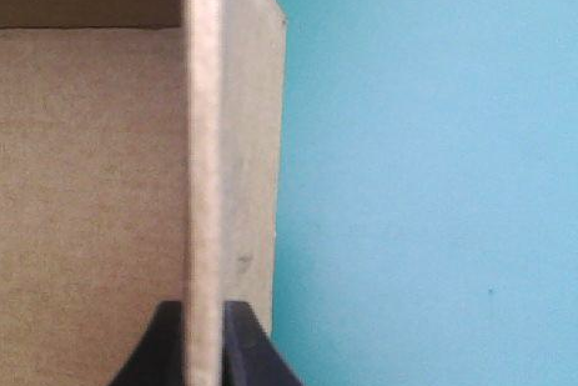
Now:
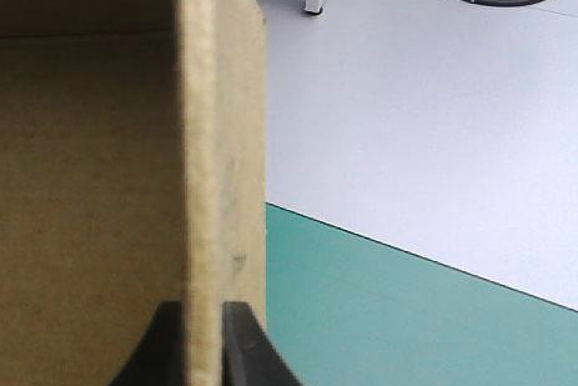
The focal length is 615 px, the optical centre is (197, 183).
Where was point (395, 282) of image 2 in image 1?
out of view
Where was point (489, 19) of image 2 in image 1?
out of view
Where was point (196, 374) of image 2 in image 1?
moved
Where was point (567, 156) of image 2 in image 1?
out of view
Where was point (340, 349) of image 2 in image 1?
[400, 65]
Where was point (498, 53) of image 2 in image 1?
out of view
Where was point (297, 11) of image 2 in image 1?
out of view
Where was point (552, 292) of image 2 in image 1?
out of view
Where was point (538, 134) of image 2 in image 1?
out of view
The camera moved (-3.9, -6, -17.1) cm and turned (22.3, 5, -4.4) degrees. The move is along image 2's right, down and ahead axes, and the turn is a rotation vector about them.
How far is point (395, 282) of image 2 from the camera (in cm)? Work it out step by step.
Match in image 1: out of view, so can't triangulate
Depth by eye ~ 54.7 cm
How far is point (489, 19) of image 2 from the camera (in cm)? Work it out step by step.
Match in image 1: out of view, so can't triangulate
Depth by eye ~ 197.2 cm
